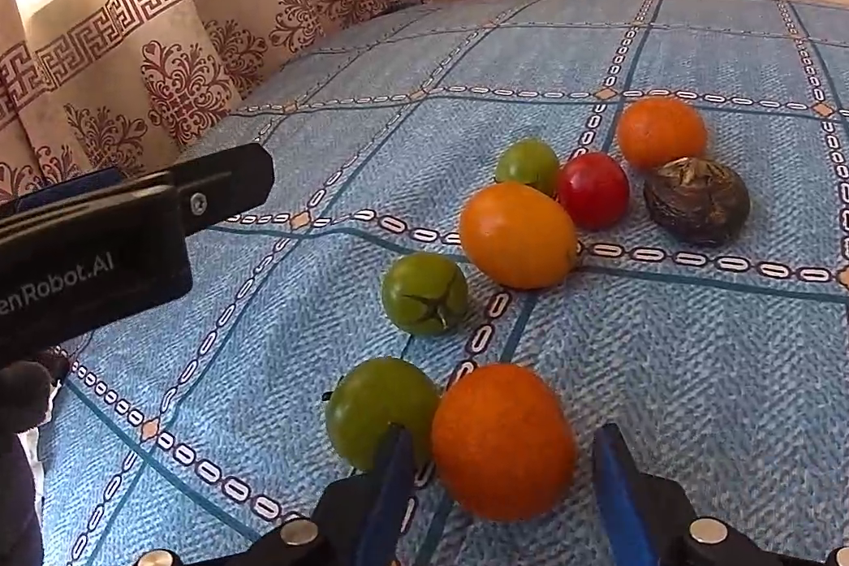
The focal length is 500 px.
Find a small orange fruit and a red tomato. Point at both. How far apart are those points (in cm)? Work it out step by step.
Small orange fruit: pixel (515, 233), depth ≈ 16.5 cm
Red tomato: pixel (592, 189), depth ≈ 18.2 cm
Difference in the image plane ≈ 3.6 cm
Depth difference = 18.2 − 16.5 = 1.7 cm
Distance = √(difference in the image plane² + depth difference²) = √(3.6² + 1.7²) = 4.0 cm
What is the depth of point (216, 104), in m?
0.416
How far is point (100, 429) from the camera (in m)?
0.179
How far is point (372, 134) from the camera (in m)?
0.294
